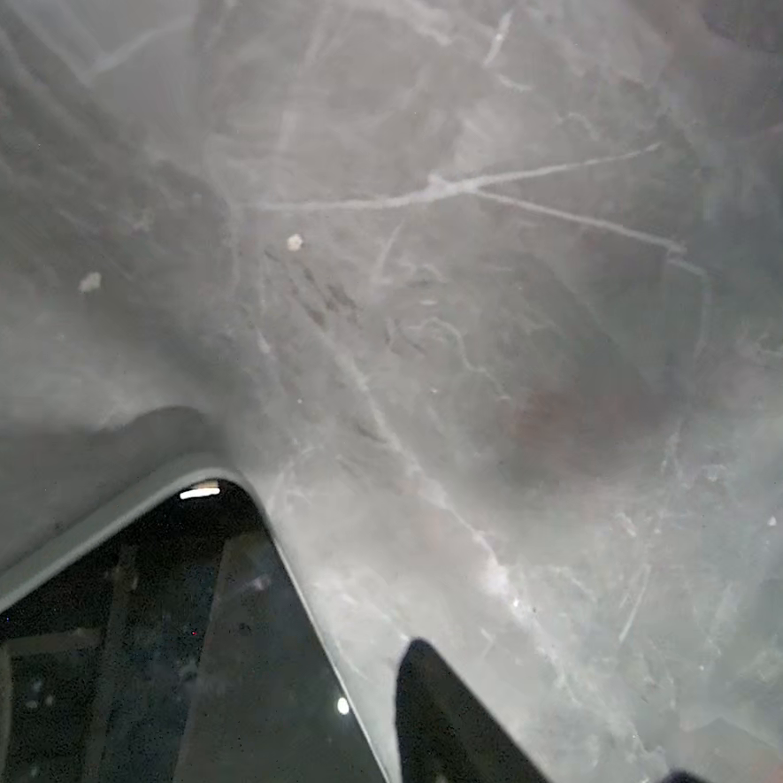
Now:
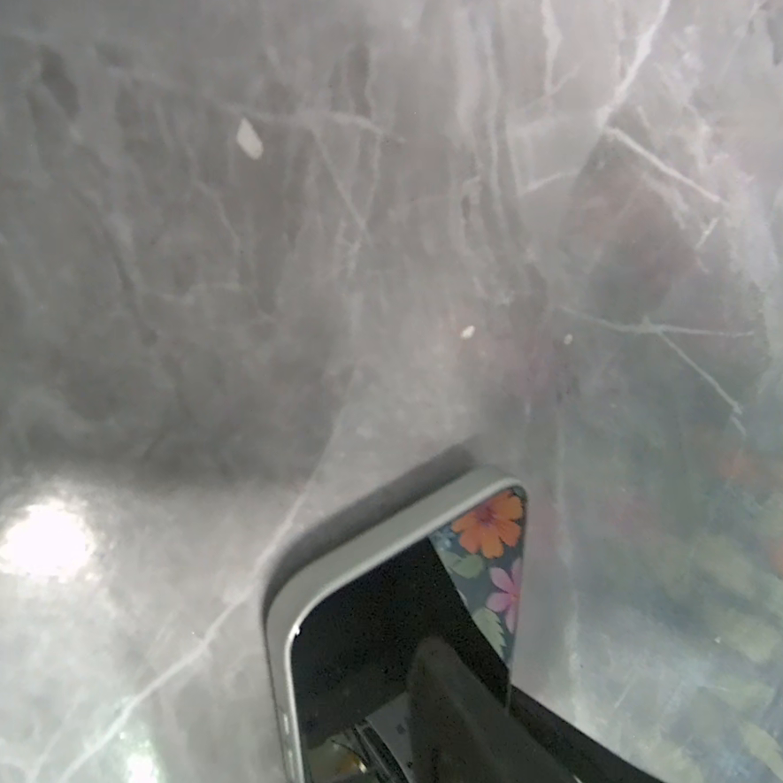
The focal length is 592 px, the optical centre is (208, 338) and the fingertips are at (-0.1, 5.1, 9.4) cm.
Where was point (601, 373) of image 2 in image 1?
[383, 268]
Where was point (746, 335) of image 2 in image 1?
[646, 151]
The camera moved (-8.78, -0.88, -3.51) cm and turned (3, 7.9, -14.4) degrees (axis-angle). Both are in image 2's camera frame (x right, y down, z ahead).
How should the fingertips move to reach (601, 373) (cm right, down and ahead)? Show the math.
Same point in image 1: (383, 268)
Lens distortion: small
With the camera's turn undone = (383, 268) rotated by (-3, -7.9, 14.4) degrees = (305, 335)
Disparity in x = 305 - 601 = -296 px
Pixels from centre = 305 - 208 = 97 px
Depth = (focal length × move right - pixels from centre × move ahead) / disparity = (592 × (-8.78) - 97 × (-3.51)) / (-296) = (-5197.76 - (-340.47)) / (-296) = -4857.29 / (-296) = 16.4 cm
Right of the camera = (x - centre x) × depth / focal length = (601 - 208) × 16.4 / 592 = 10.9 cm
Down from the camera = (y - centre y) × depth / focal length = (373 - 338) × 16.4 / 592 = 1.0 cm
From the fingertips = (right, down, depth) - fingertips = (10.9, 1.0, 16.4) - (-0.1, 5.1, 9.4) = (11.0, -4.1, 7.0) cm
Between the fingers? no
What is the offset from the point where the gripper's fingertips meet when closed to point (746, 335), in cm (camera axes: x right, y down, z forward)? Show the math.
Same point in image 1: (646, 151)
Lens distortion: small
With the camera's turn undone = (646, 151) rotated by (-3, -7.9, 14.4) degrees = (553, 292)
Disparity in x = 553 - 746 = -193 px
Pixels from centre = 553 - 208 = 345 px
Depth = (focal length × move right - pixels from centre × move ahead) / disparity = (592 × (-8.78) - 345 × (-3.51)) / (-193) = (-5197.76 - (-1210.95)) / (-193) = -3986.81 / (-193) = 20.7 cm
Right of the camera = (x - centre x) × depth / focal length = (746 - 208) × 20.7 / 592 = 18.8 cm
Down from the camera = (y - centre y) × depth / focal length = (335 - 338) × 20.7 / 592 = -0.1 cm
From the fingertips = (right, down, depth) - fingertips = (18.8, -0.1, 20.7) - (-0.1, 5.1, 9.4) = (18.9, -5.2, 11.3) cm
Between the fingers? no
